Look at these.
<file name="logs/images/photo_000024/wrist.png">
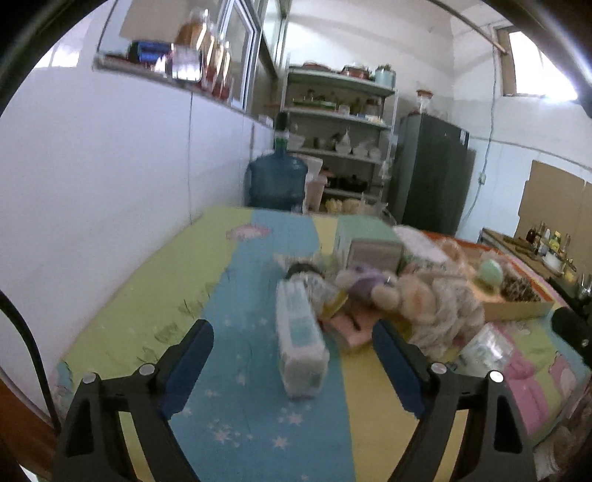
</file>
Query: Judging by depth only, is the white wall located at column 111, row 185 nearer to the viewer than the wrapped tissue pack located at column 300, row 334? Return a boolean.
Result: false
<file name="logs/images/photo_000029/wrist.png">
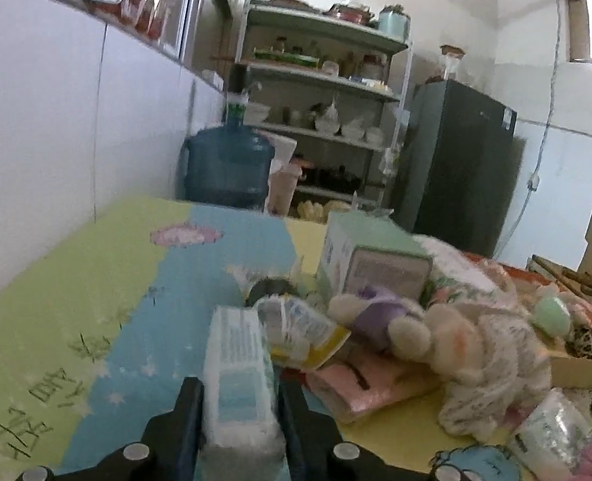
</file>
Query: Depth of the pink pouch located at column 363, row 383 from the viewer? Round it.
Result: around 17 cm
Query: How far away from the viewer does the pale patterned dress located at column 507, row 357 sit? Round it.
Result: around 16 cm
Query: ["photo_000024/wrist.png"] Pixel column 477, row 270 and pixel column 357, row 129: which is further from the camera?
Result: pixel column 357, row 129
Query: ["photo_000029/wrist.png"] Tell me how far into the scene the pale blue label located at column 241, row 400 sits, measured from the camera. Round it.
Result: around 8 cm
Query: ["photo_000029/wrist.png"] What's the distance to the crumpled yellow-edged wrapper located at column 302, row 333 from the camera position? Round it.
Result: around 19 cm
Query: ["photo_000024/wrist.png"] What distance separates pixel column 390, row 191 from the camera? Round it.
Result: around 213 cm
